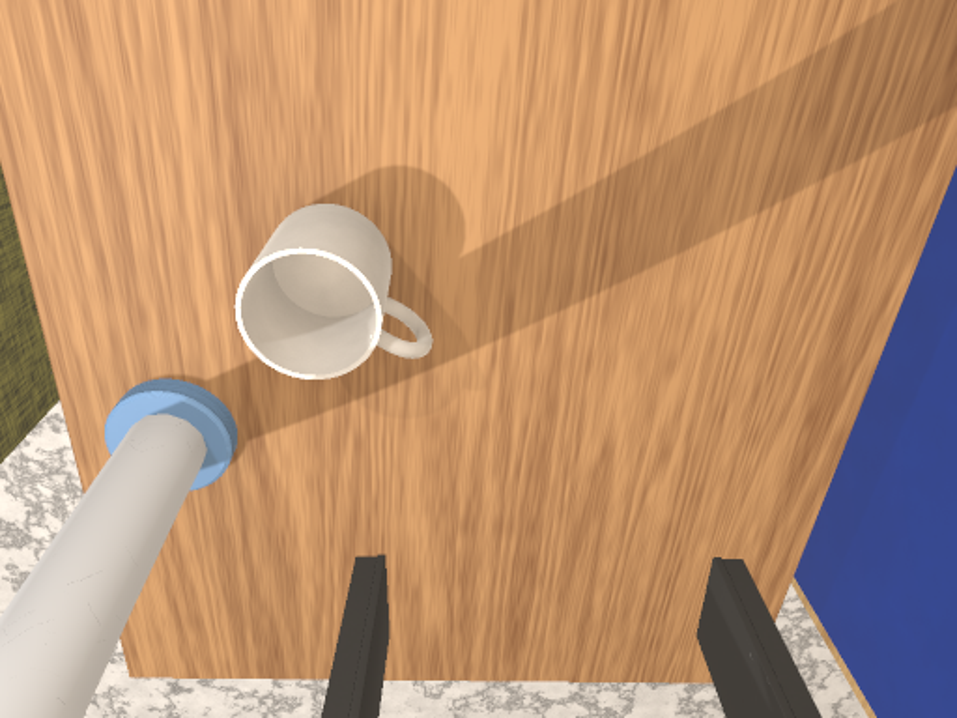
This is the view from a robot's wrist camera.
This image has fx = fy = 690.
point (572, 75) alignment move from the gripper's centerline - Right: 4.6 centimetres / up: 6.8 centimetres.
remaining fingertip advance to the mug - 34.4 centimetres.
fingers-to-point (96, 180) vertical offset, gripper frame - Up: 0.8 centimetres.
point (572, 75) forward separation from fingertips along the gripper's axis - 34.8 centimetres.
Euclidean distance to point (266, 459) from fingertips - 44.4 centimetres.
